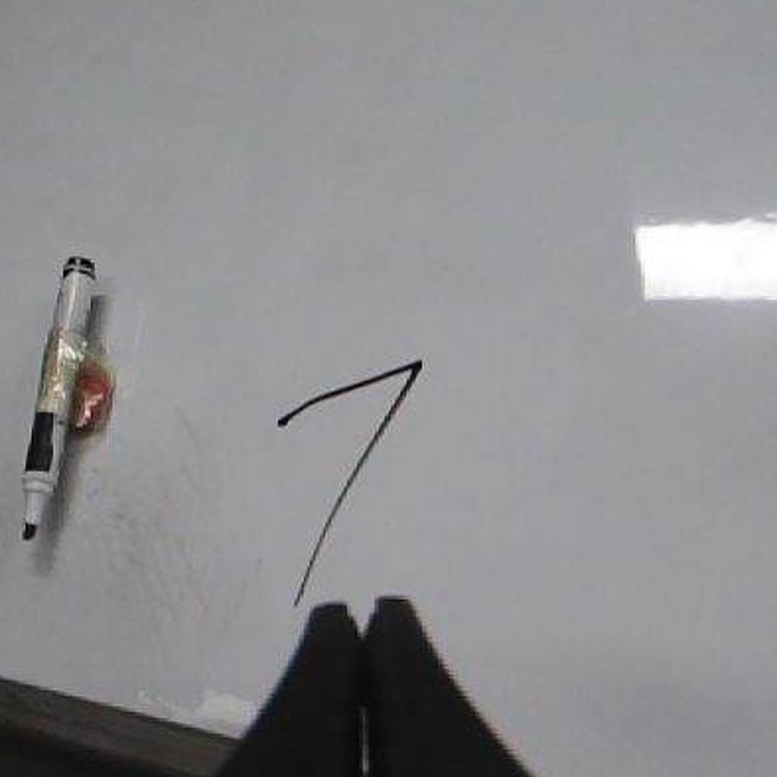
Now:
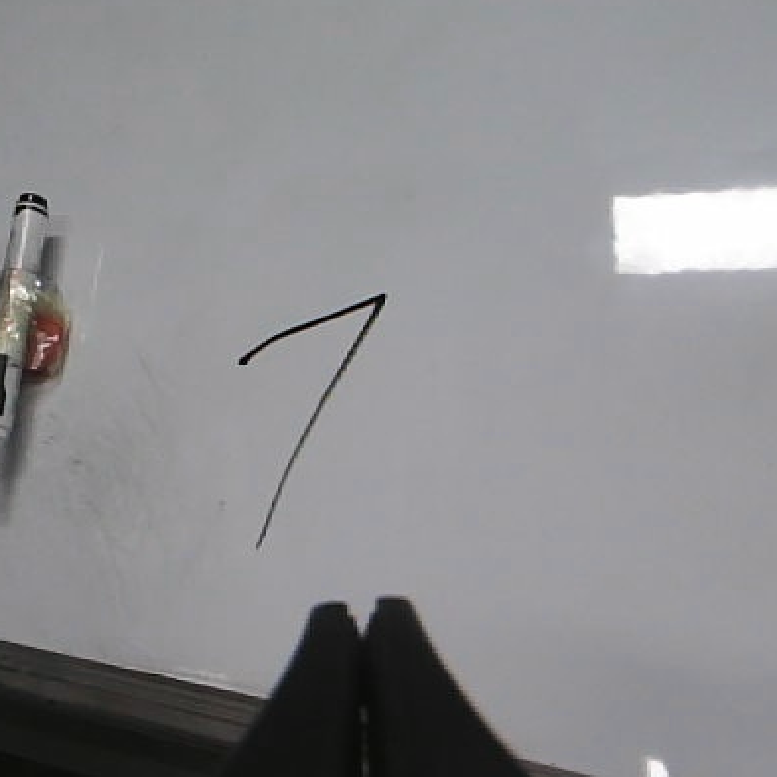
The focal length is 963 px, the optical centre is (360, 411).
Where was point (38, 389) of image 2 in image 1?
[83, 445]
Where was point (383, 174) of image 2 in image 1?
[419, 244]
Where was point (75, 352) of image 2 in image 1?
[119, 409]
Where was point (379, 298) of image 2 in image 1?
[416, 365]
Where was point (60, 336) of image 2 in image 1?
[104, 394]
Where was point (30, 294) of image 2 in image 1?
[77, 354]
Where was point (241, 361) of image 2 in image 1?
[281, 423]
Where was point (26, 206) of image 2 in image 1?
[74, 269]
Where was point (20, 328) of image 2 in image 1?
[67, 387]
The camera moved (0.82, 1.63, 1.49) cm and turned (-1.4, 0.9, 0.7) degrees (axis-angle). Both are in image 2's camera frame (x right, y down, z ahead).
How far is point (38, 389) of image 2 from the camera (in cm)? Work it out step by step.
Match in image 1: (83, 445)
Lens distortion: small
With the camera's turn undone = (83, 445) rotated by (1.4, -0.9, -0.7) degrees = (67, 425)
Disparity in y = 425 − 389 = 36 px
Pixels from centre = 425 − 411 = 14 px
Depth = (focal length × move down − pixels from centre × move ahead) / disparity = (963 × 1.63 − 14 × 1.49) / 36 = (1569.69 − 20.86) / 36 = 1548.83 / 36 = 43.0 cm
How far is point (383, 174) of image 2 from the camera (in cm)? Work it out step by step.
Match in image 1: (419, 244)
Lens distortion: small
With the camera's turn undone = (419, 244) rotated by (1.4, -0.9, -0.7) degrees = (402, 219)
Disparity in y = 219 − 174 = 45 px
Pixels from centre = 219 − 411 = -192 px
Depth = (focal length × move down − pixels from centre × move ahead) / disparity = (963 × 1.63 − (-192) × 1.49) / 45 = (1569.69 − (-286.08)) / 45 = 1855.77 / 45 = 41.2 cm
